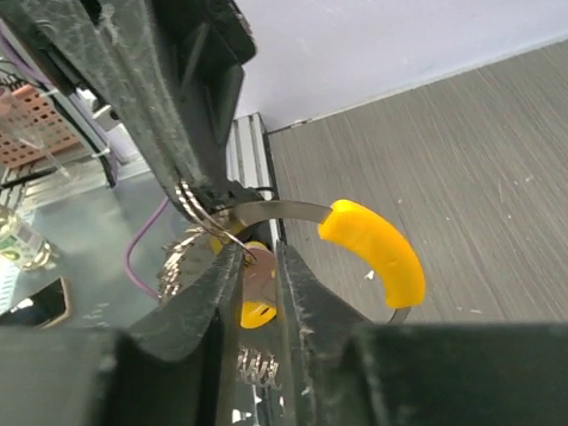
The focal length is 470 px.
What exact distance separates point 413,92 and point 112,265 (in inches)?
22.39

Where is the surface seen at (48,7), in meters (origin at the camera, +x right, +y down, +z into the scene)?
(-0.074, -0.065, 0.141)

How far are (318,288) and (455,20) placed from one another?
0.79 m

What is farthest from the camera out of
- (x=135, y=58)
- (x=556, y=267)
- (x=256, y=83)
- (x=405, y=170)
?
(x=256, y=83)

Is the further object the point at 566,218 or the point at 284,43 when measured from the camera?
the point at 284,43

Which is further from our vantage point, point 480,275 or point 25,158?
point 25,158

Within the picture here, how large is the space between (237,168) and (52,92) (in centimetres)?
32.2

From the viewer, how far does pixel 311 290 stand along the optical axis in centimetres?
10.1

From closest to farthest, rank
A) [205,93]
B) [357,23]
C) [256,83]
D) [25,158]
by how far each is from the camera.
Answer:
[205,93], [357,23], [256,83], [25,158]

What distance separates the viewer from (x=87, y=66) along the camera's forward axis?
0.464 feet

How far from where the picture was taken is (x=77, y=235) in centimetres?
80.5

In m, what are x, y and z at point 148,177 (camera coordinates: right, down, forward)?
(-0.248, -0.064, 0.842)

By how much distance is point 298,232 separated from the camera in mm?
676

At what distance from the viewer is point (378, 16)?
74.3cm

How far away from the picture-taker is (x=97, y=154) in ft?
2.76

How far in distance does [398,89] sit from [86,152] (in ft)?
1.96

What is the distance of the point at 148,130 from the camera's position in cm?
13.9

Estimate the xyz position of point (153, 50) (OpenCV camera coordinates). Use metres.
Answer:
(-0.039, -0.049, 0.137)

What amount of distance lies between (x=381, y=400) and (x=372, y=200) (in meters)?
0.65

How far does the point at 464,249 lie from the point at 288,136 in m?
0.35

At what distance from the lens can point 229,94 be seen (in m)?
0.18

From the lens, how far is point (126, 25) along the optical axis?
0.454 ft

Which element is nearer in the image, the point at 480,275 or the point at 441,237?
the point at 480,275
